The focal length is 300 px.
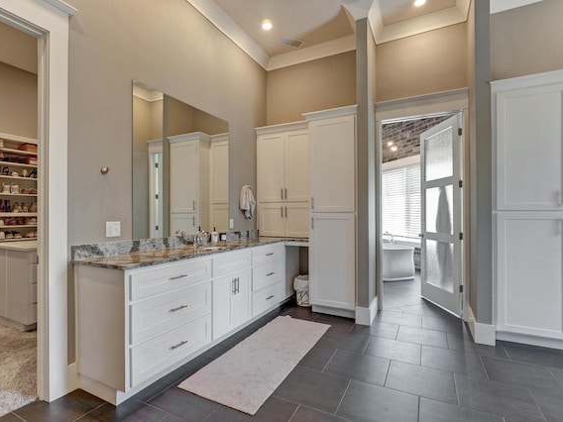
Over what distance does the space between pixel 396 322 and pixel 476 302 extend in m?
0.83

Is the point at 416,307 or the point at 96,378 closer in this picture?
the point at 96,378

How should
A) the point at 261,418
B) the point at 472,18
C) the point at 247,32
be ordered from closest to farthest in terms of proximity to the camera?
1. the point at 261,418
2. the point at 472,18
3. the point at 247,32

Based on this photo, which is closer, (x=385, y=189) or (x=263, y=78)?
(x=263, y=78)

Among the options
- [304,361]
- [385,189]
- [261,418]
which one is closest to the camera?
[261,418]

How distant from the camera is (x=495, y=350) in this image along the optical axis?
2744mm

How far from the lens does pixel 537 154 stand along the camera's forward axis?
2765mm

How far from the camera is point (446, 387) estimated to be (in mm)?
2133

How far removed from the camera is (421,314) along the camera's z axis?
3672mm

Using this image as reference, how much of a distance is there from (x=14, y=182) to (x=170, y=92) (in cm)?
346

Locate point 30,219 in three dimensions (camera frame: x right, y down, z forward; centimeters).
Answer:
(-398, 13, 460)

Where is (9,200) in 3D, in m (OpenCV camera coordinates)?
(-4.10, -0.16, 4.36)

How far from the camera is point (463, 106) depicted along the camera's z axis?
3.38m

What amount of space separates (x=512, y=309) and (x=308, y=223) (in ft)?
7.41

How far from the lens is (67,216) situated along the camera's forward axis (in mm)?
2024

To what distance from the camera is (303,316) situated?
3573 mm

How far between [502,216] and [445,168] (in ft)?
3.72

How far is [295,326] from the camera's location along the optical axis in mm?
3234

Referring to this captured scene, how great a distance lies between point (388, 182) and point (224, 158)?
443 cm

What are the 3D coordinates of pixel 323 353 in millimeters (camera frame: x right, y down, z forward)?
(369, 1258, 2642)

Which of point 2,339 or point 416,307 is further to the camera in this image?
point 416,307

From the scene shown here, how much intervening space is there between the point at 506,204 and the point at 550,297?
0.90m

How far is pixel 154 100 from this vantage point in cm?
271
